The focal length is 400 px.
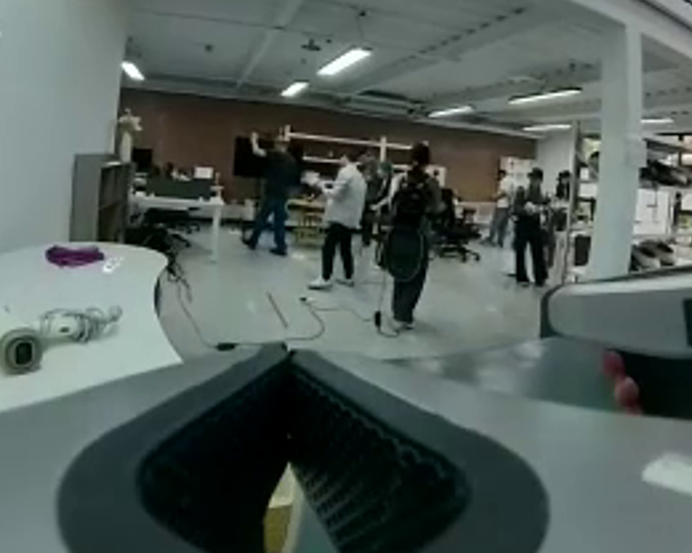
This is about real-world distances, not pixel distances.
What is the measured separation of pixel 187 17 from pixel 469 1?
9.566ft

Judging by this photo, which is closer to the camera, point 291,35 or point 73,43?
point 73,43

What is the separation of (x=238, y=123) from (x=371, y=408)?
555.5cm

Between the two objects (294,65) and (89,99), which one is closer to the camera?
(89,99)

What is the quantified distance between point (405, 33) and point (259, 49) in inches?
68.27

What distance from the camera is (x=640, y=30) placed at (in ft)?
8.651

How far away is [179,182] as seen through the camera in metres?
4.681

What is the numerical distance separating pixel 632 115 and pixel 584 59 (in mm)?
2010

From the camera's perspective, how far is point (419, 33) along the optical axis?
3.877m

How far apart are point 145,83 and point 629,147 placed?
5.413m

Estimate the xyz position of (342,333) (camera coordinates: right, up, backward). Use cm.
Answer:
(-2.9, -48.9, -354.1)

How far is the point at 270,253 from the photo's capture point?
5812mm

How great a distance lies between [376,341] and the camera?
3483 mm

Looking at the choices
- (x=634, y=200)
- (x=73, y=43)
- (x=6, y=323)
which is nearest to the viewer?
(x=6, y=323)

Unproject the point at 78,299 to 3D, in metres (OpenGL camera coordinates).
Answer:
(-0.594, -0.082, -0.812)

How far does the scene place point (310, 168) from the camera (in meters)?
5.258

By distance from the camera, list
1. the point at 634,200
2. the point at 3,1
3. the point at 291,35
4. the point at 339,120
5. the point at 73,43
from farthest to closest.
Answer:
the point at 339,120, the point at 291,35, the point at 634,200, the point at 73,43, the point at 3,1

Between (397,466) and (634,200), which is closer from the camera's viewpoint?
(397,466)

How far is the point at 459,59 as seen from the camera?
172.95 inches

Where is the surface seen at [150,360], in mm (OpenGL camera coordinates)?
(-326, -158, -659)

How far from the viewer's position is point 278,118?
17.009 feet

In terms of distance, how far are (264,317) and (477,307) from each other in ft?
7.583

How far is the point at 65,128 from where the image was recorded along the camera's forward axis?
56.94 inches
